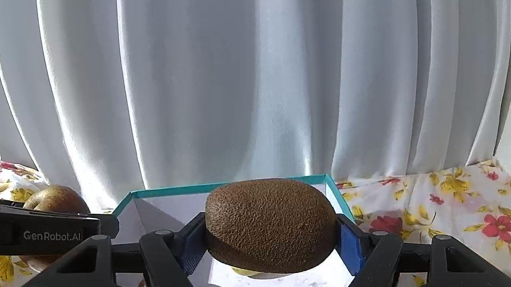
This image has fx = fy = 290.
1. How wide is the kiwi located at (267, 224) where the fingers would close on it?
Around 5.5 centimeters.
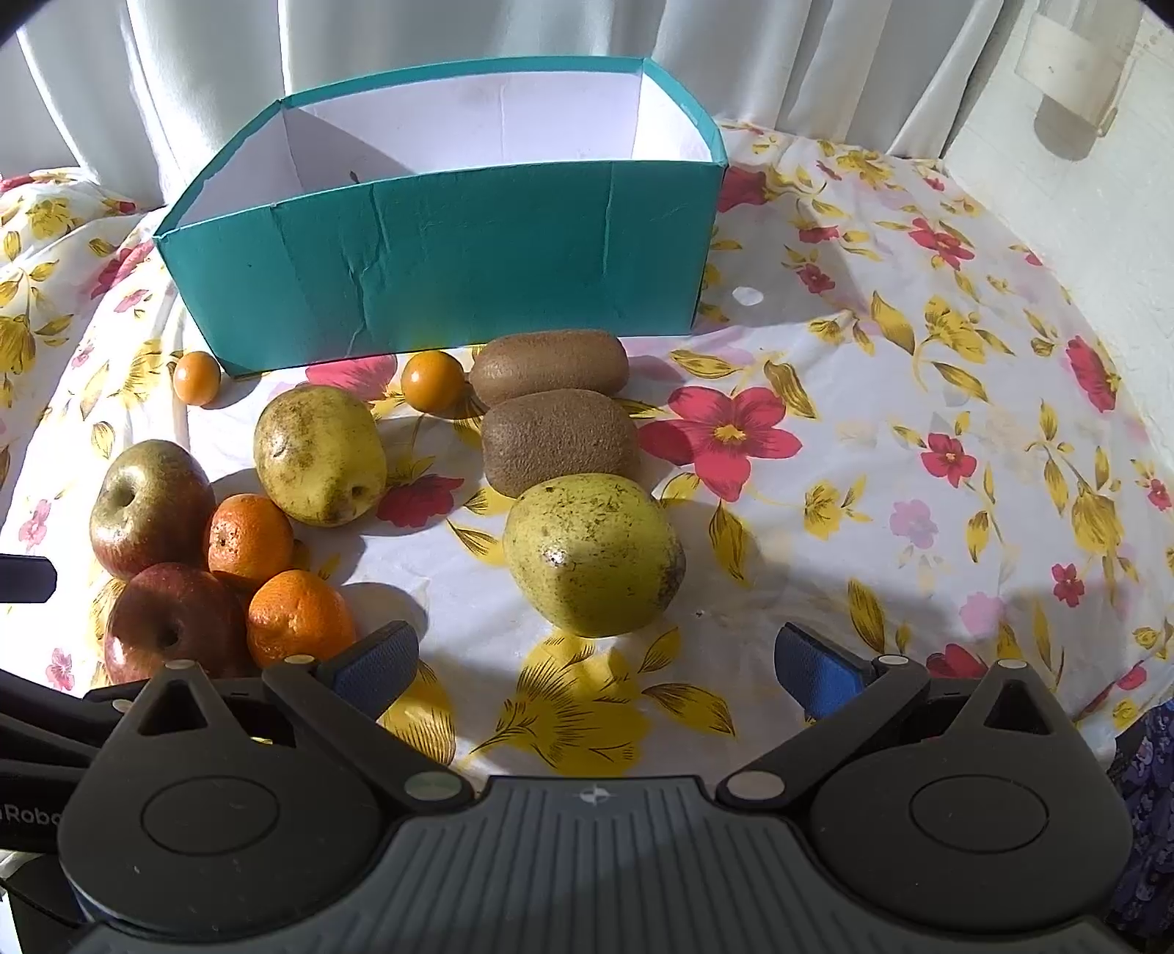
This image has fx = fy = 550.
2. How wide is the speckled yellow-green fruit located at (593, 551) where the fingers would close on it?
Around 5.5 centimeters.
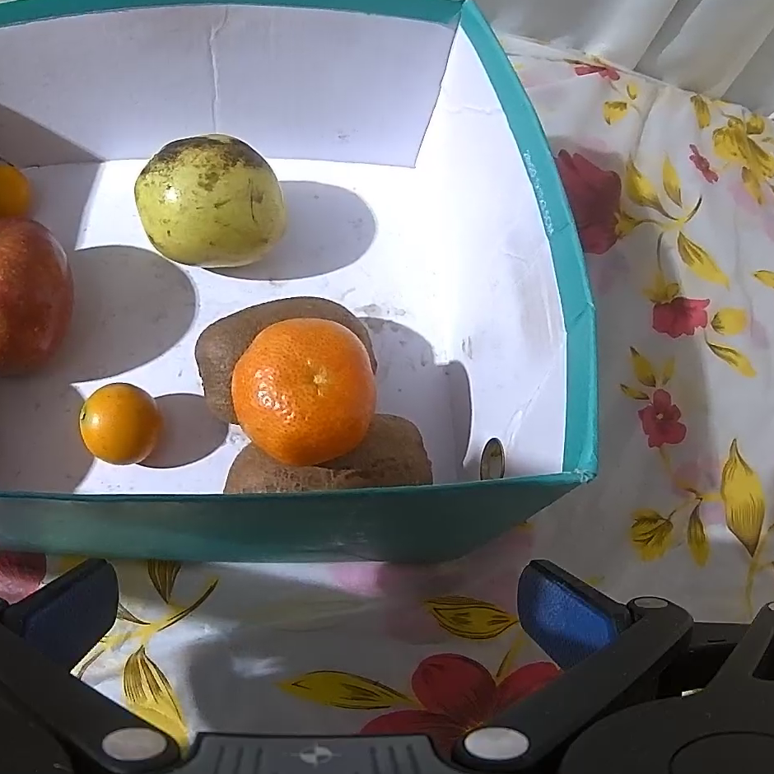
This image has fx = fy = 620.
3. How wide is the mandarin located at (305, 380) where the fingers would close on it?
Around 4.4 centimeters.
